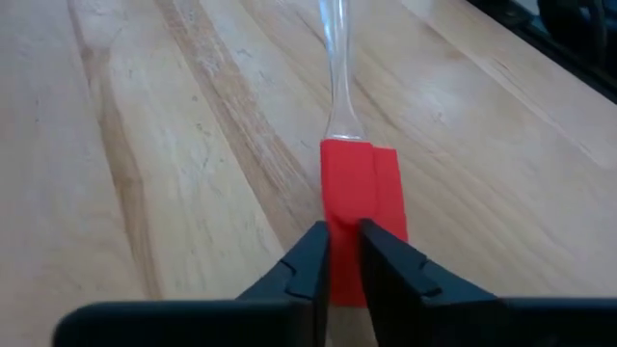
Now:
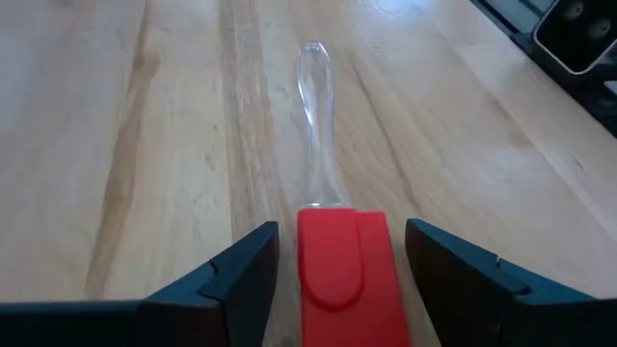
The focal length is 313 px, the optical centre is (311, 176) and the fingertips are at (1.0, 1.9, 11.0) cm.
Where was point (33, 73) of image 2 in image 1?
out of view
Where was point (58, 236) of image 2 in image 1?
[85, 225]
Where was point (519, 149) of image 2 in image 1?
[456, 61]
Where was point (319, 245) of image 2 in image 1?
[342, 173]
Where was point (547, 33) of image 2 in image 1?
out of view
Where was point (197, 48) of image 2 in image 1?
[142, 28]
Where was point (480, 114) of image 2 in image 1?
[419, 39]
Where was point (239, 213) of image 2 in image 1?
[247, 163]
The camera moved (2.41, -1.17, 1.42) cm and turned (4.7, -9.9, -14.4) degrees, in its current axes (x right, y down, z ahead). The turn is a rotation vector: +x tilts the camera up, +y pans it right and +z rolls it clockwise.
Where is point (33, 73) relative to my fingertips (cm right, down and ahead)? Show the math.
Match in image 1: out of view, so can't triangulate
Estimated depth ≈ 15.7 cm
Right of the camera ≈ -14.1 cm
Down from the camera ≈ -5.2 cm
Offset = (right, down, depth) - fingertips = (-14.1, -5.2, 15.7) - (1.0, 1.9, 11.0) = (-15.1, -7.1, 4.7) cm
Between the fingers? no
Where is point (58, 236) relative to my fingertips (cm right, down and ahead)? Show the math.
Match in image 1: (85, 225)
Lens distortion: small
Corrected for the turn = (85, 225) rotated by (-4.7, 9.9, 14.4) degrees = (150, 199)
Disparity in x = 150 - 58 = 92 px
Pixels from centre = 150 - 311 = -161 px
Depth = (focal length · move right - pixels from centre · move ahead) / disparity = (313 · 2.41 - (-161) · 1.42) / 92 = (754.33 - (-228.62)) / 92 = 982.95 / 92 = 10.7 cm
Right of the camera ≈ -8.8 cm
Down from the camera ≈ 2.1 cm
Offset = (right, down, depth) - fingertips = (-8.8, 2.1, 10.7) - (1.0, 1.9, 11.0) = (-9.8, 0.2, -0.3) cm
Between the fingers? no
